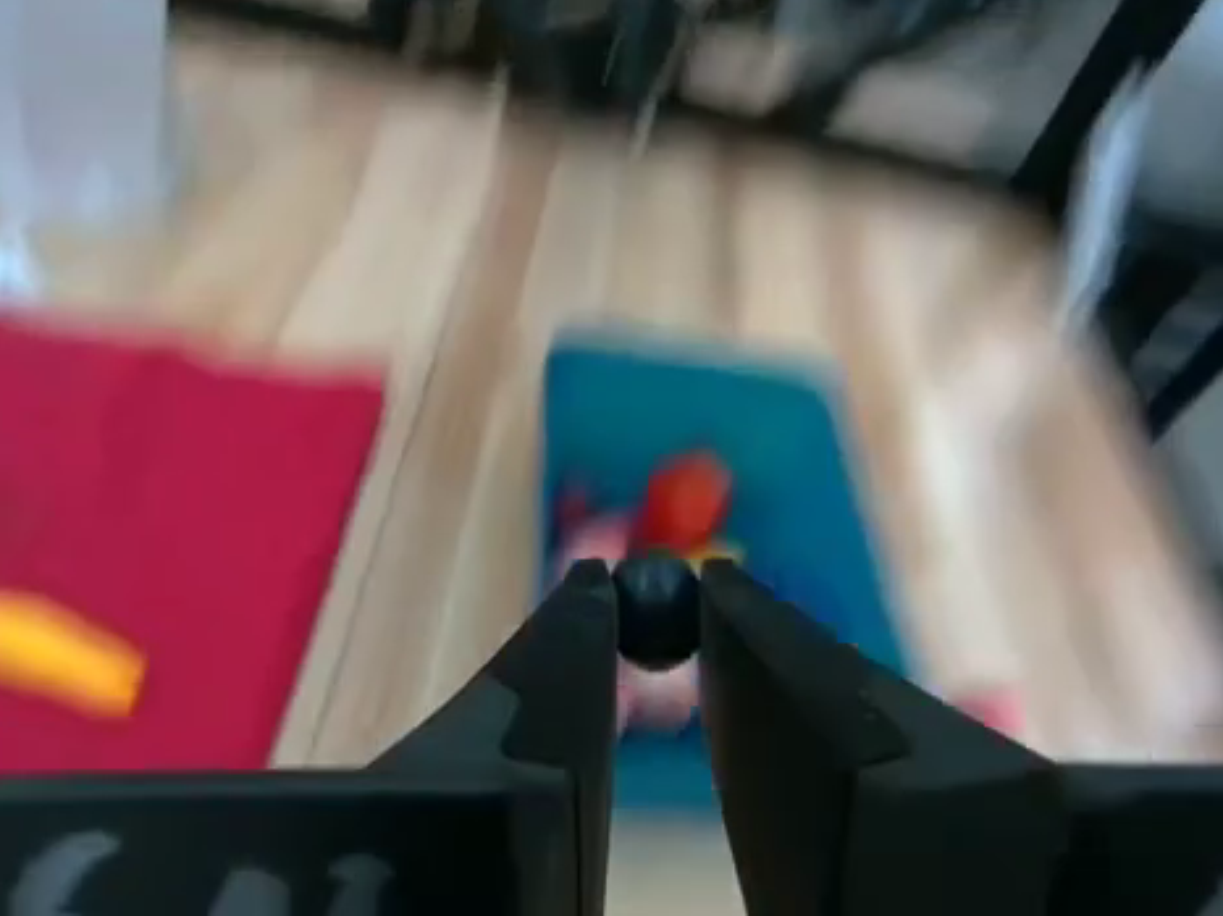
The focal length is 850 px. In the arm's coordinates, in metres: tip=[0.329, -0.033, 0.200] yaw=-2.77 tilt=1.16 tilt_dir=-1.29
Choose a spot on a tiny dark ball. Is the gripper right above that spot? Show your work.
Tiny dark ball: pixel (654, 578)
Going straight down, the gripper lands at: (651, 599)
Error right in the image: about -0.001 m
Error up in the image: about -0.001 m
Image right, in the arm's axes = (cos(yaw), sin(yaw)) = (cos(-2.77), sin(-2.77)) = (-0.932, -0.363)
Image up, in the arm's axes = (-sin(yaw), cos(yaw)) = (0.363, -0.932)
Move = error right * image right + error up * image up = -0.001 * (-0.932, -0.363) + (-0.001) * (0.363, -0.932) = (0.001, 0.001) m
New position = tip + move = (0.329, -0.033) + (0.001, 0.001) = (0.330, -0.032) m
Length of the move = sqrt(0.001^2 + 0.001^2) = 0.001 m
Lined up (within 0.02 m)? 0.001 < 0.02, so yes
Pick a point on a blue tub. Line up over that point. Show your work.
Blue tub: pixel (649, 400)
Going straight down, the gripper lands at: (651, 599)
Error right in the image: about 0.056 m
Error up in the image: about 0.227 m
Image right, in the arm's axes = (cos(yaw), sin(yaw)) = (cos(-2.77), sin(-2.77)) = (-0.932, -0.363)
Image up, in the arm's axes = (-sin(yaw), cos(yaw)) = (0.363, -0.932)
Move = error right * image right + error up * image up = 0.056 * (-0.932, -0.363) + 0.227 * (0.363, -0.932) = (0.030, -0.232) m
New position = tip + move = (0.329, -0.033) + (0.030, -0.232) = (0.359, -0.265) m
Length of the move = sqrt(0.030^2 + (-0.232)^2) = 0.234 m
Lined up before the move (within 0.02 m)? 0.234 >= 0.02, so no
